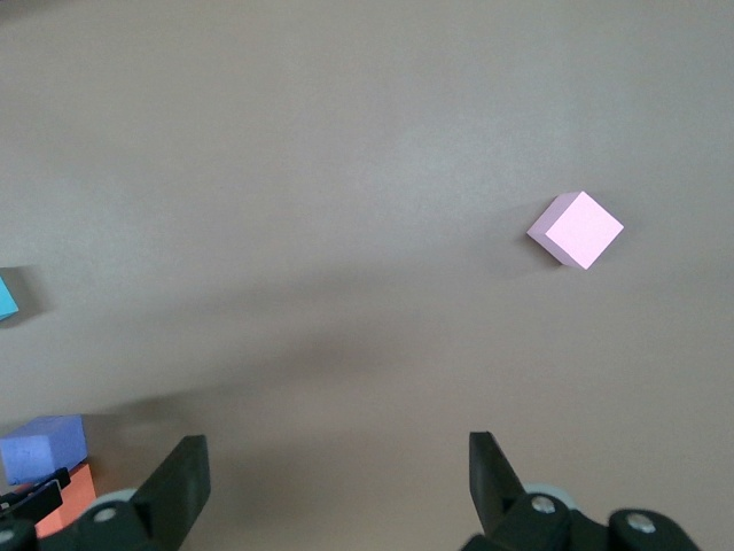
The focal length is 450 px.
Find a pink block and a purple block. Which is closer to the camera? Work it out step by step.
Pink block: pixel (575, 230), depth ~ 46.6 cm
Purple block: pixel (47, 444), depth ~ 52.2 cm
Comparison: 46.6 < 52.2
Answer: pink block
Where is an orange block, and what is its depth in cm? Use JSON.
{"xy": [77, 494], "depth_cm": 57.0}
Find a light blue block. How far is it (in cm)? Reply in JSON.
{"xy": [8, 307], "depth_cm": 55.4}
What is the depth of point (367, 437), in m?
0.575
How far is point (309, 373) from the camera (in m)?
0.567
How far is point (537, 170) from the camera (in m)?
0.523
